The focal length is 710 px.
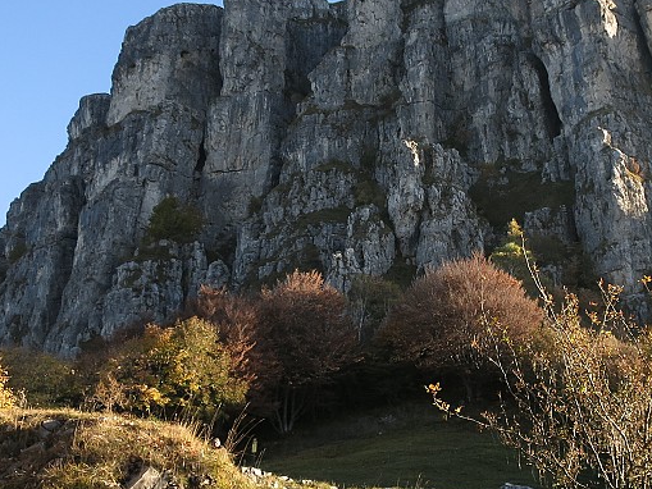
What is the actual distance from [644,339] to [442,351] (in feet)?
125

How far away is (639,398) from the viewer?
1086 centimetres

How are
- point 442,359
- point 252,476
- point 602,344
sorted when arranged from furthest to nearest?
point 442,359 → point 252,476 → point 602,344

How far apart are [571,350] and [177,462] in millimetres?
7794

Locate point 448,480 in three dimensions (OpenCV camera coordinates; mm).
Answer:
(4686, 8991, 26241)

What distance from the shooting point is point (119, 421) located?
602 inches

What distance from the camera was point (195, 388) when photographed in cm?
3992

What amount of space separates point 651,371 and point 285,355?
43228mm

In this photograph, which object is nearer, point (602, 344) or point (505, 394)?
point (602, 344)

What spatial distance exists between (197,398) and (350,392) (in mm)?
15939

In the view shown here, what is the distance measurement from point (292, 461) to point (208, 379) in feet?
22.2

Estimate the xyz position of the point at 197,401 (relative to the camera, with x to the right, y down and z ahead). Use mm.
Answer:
(-6960, 8928, 41578)

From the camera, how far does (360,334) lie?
6230 cm

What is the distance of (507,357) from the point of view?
140ft

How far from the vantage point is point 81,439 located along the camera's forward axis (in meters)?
14.3

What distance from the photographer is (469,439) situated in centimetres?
3717

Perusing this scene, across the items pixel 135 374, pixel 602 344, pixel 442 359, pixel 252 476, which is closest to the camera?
pixel 602 344

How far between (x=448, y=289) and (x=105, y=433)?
42.6 metres

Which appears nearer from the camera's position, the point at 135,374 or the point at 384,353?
the point at 135,374

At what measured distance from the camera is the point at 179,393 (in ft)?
135

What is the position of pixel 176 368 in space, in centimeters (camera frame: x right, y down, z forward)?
(-803, 694, 4113)

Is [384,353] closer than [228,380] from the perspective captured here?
No

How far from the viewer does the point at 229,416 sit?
1764 inches
